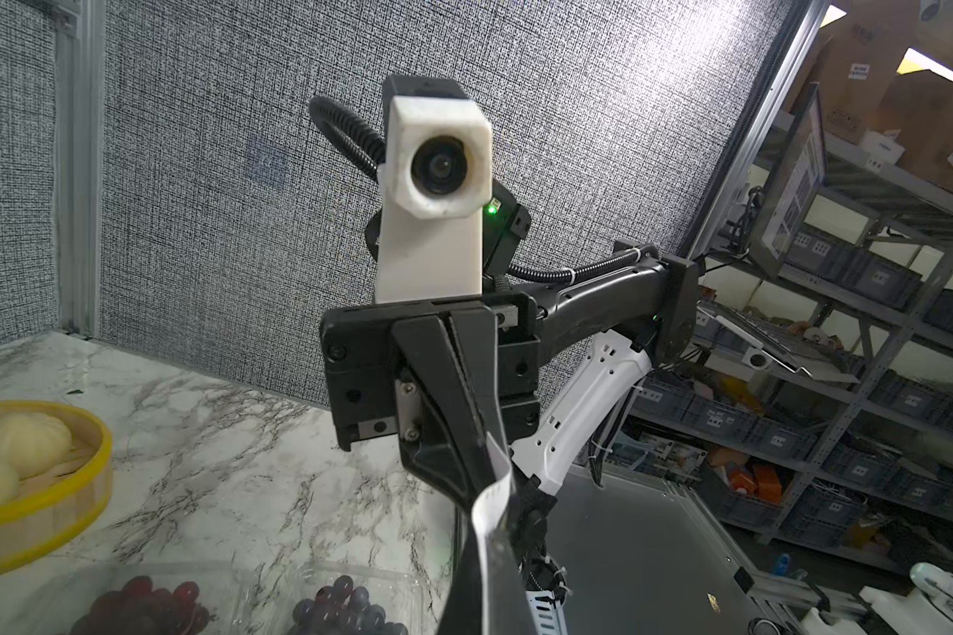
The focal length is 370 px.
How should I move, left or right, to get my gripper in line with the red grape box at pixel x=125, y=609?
left
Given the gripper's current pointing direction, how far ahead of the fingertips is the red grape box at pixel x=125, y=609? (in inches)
3.7
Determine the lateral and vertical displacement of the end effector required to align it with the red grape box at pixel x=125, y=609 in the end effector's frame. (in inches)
left by 10.1, down by 7.7
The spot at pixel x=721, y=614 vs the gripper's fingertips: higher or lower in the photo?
lower
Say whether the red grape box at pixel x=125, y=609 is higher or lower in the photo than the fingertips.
lower
